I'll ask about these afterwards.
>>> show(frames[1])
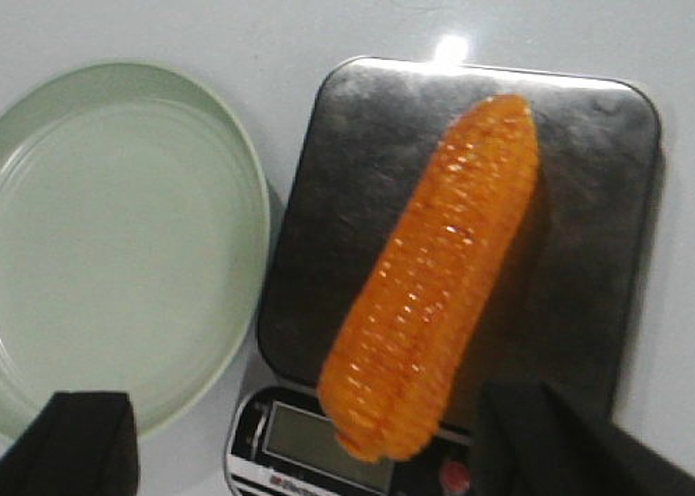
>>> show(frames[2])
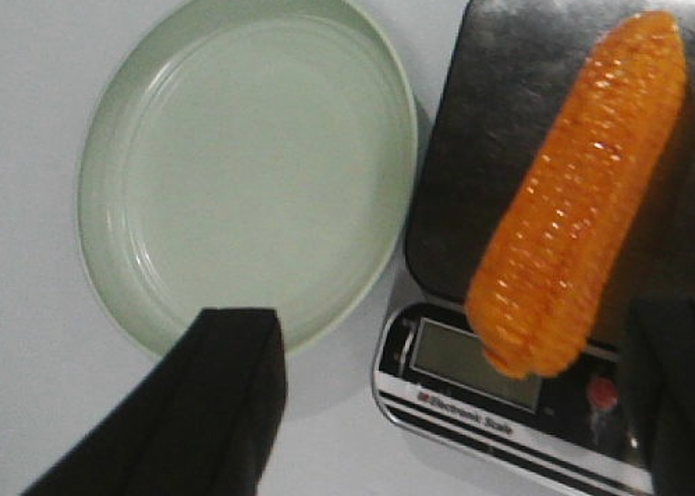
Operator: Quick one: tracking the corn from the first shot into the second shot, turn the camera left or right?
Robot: right
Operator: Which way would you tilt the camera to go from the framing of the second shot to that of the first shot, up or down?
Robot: up
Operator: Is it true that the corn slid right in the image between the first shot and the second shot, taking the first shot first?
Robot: yes
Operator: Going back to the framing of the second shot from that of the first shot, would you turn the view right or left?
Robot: left
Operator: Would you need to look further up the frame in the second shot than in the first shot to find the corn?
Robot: yes
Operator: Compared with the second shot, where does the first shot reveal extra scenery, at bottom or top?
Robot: top
